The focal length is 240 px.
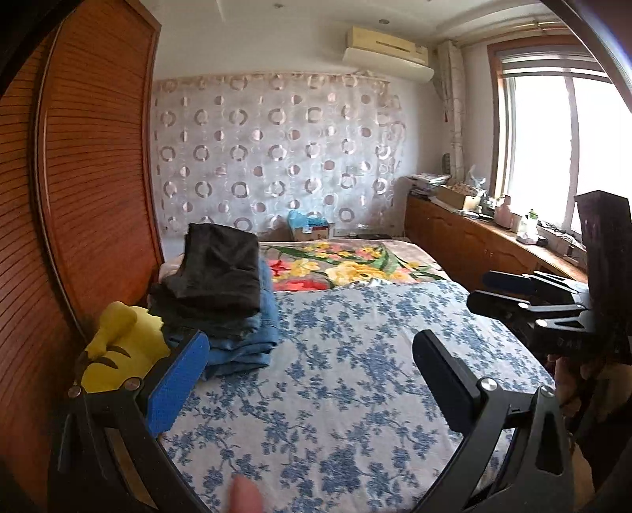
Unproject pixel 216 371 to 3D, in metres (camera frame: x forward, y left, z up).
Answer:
(0.305, 0.132, -0.144)

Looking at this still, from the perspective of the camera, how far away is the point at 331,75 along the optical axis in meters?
1.540

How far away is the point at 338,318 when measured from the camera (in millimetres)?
460

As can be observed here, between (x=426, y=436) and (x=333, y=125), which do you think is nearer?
(x=426, y=436)

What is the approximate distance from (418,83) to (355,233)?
5.283 feet

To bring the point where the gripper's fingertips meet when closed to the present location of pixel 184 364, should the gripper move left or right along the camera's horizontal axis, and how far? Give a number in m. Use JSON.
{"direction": "left", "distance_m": 0.050}

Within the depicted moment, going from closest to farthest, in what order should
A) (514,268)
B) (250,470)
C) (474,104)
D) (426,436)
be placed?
1. (250,470)
2. (426,436)
3. (514,268)
4. (474,104)

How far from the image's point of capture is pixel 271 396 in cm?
29.9

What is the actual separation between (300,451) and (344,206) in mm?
1979

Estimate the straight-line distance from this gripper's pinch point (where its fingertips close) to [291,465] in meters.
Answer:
0.202

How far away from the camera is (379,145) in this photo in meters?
1.843

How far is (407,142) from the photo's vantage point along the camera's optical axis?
1.872m

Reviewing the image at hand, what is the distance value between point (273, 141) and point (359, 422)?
1.917 m

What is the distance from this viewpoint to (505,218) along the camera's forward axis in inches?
50.44

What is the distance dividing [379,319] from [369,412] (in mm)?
211

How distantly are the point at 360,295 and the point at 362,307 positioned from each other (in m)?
0.042

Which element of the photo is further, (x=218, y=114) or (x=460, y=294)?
(x=218, y=114)

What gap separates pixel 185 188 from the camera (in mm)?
1746

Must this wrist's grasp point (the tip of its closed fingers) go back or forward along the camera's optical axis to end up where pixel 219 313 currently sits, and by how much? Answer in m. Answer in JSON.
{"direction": "forward", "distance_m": 0.158}

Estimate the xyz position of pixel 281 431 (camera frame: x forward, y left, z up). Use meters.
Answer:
(0.251, 0.036, -0.198)

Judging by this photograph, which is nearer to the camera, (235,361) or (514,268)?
(235,361)

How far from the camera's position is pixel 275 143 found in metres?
1.732

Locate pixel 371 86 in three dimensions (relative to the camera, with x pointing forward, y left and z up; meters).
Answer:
(1.612, -0.518, 1.544)

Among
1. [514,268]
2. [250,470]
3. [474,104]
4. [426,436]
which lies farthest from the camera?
[474,104]

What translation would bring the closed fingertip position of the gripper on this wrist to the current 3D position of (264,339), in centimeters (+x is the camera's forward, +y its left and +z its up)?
(19.2, 6.2, -6.1)

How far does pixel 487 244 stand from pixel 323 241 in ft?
3.533

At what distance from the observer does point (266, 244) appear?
54.93 inches
